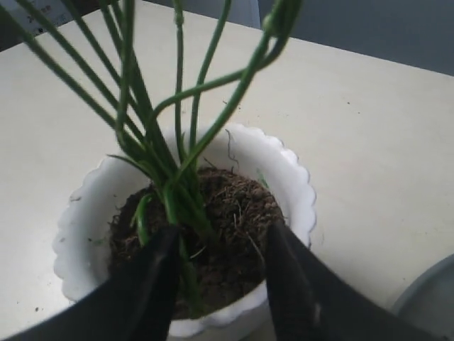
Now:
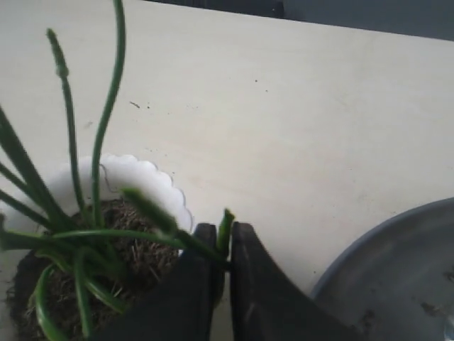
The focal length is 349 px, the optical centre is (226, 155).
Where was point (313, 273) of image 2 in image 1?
[401, 280]
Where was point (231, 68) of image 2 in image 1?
[319, 90]
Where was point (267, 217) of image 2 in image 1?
[353, 221]
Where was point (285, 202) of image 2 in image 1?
[372, 211]
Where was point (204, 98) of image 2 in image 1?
[291, 110]
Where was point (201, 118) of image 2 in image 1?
[286, 126]
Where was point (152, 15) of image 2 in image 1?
[245, 38]
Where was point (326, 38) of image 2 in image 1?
[417, 79]
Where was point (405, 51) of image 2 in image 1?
out of view
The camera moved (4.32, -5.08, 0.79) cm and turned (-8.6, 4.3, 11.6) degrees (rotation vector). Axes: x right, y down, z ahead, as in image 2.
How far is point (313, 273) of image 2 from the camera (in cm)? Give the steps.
Same point in image 1: (401, 280)
Lens distortion: small
Without the rotation = (401, 280) rotated by (8.6, -4.3, -11.6) degrees = (379, 189)
Disparity in y = 189 − 273 = -84 px
Pixels from centre = 189 − 155 = 34 px
Depth = (focal length × move down − pixels from centre × move ahead) ÷ disparity = (349 × (-5.08) − 34 × 0.79) ÷ (-84) = (-1772.92 − 26.86) ÷ (-84) = -1799.78 ÷ (-84) = 21.4 cm
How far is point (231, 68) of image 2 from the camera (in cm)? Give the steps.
Same point in image 1: (319, 90)
Lens distortion: small
Without the rotation = (319, 90) rotated by (8.6, -4.3, -11.6) degrees = (274, 20)
Disparity in y = 20 − 68 = -48 px
Pixels from centre = 20 − 155 = -135 px
Depth = (focal length × move down − pixels from centre × move ahead) ÷ disparity = (349 × (-5.08) − (-135) × 0.79) ÷ (-48) = (-1772.92 − (-106.65)) ÷ (-48) = -1666.27 ÷ (-48) = 34.7 cm
